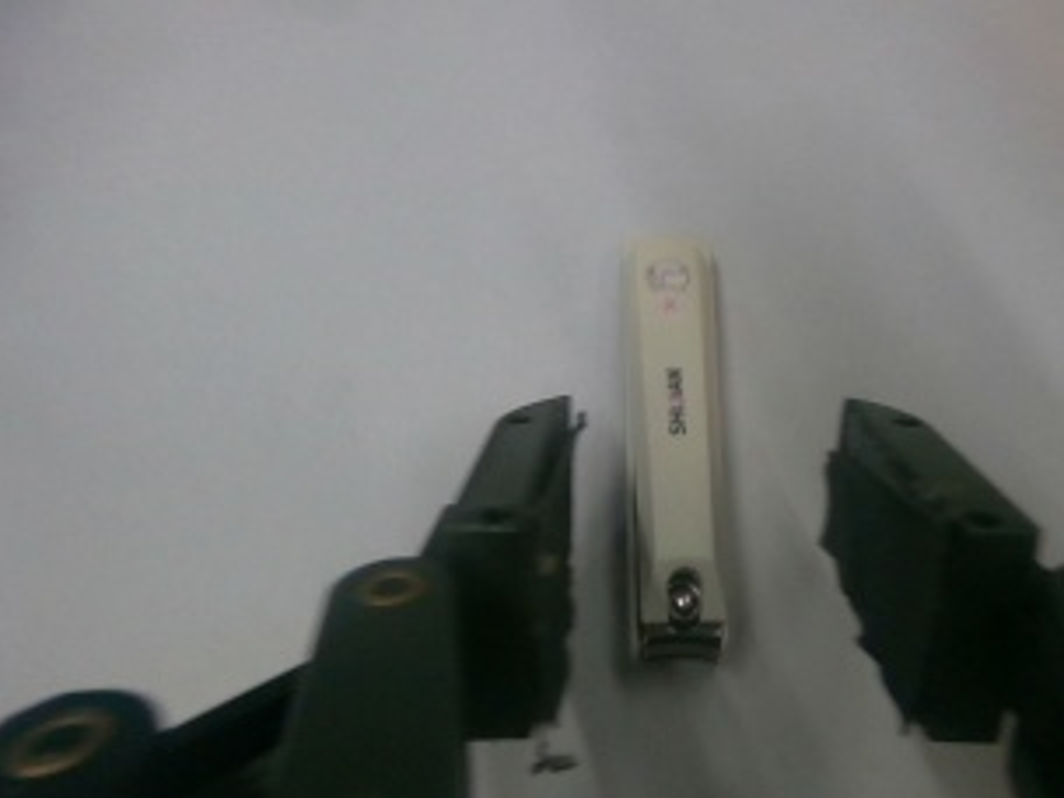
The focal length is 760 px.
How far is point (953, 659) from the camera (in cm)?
7.2
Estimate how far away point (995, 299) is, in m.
0.135
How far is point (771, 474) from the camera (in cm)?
12.0
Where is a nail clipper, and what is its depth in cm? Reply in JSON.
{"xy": [673, 463], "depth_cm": 10.9}
